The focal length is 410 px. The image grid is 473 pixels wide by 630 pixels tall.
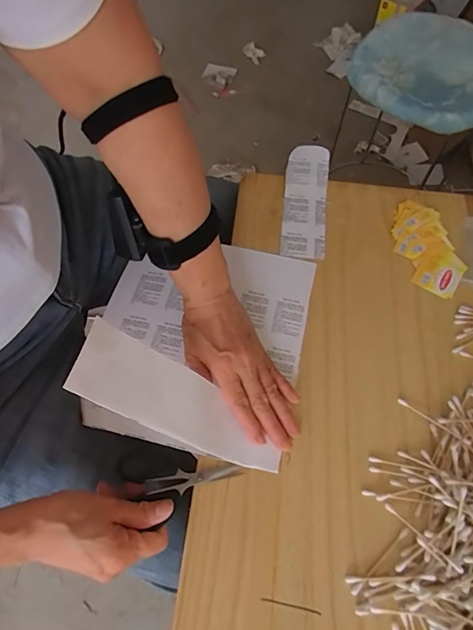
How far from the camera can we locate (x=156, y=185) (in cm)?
32.2

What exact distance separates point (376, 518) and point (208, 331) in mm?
224

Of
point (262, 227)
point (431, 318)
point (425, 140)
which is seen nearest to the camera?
point (431, 318)

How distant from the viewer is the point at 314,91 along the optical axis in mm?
1300

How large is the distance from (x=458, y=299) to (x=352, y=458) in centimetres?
21.3

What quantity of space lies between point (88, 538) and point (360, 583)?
222 mm

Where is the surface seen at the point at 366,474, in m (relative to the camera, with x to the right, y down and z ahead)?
(0.120, 0.146, 0.385)

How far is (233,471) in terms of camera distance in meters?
0.39

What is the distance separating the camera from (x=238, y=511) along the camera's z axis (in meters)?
0.38

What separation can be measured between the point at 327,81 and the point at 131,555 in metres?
1.37

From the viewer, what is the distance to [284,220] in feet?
1.65

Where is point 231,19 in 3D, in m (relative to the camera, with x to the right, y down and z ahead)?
(-0.018, -1.153, 1.577)

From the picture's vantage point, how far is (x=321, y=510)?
374mm

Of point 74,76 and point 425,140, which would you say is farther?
point 425,140

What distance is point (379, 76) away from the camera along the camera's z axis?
2.356 feet

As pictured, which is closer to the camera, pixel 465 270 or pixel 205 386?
pixel 205 386

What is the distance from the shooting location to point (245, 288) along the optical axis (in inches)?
18.27

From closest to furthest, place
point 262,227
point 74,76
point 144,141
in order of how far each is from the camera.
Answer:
point 74,76 → point 144,141 → point 262,227

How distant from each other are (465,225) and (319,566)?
0.40m

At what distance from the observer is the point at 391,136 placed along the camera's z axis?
1169 millimetres

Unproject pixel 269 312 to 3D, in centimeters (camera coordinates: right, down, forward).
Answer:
(3.7, -0.4, 45.5)

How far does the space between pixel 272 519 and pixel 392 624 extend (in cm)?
11.8

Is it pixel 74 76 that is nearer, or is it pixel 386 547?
pixel 74 76
